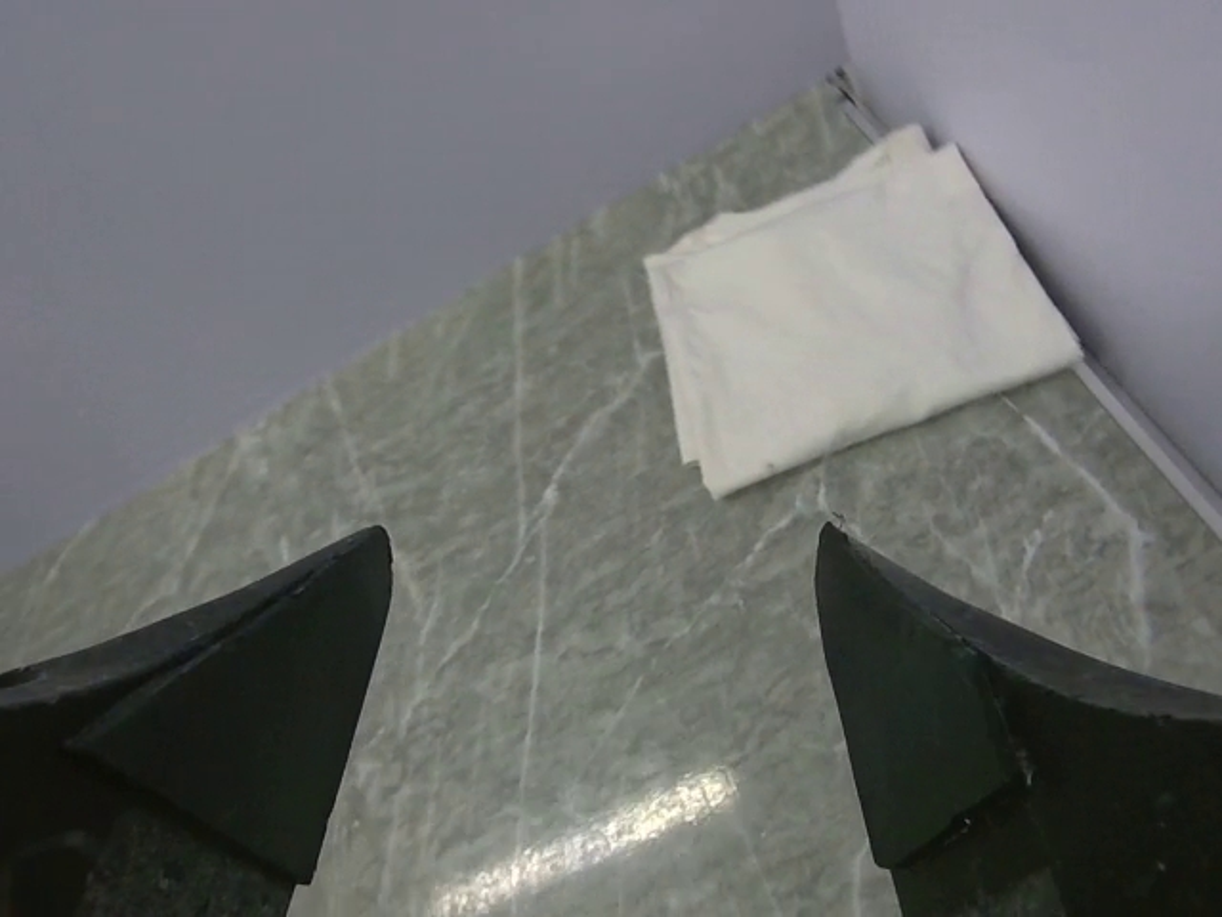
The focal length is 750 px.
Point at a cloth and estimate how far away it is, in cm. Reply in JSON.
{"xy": [833, 316], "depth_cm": 54.7}
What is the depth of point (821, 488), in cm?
52.0
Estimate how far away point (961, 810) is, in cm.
8.3
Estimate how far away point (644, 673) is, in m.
0.514
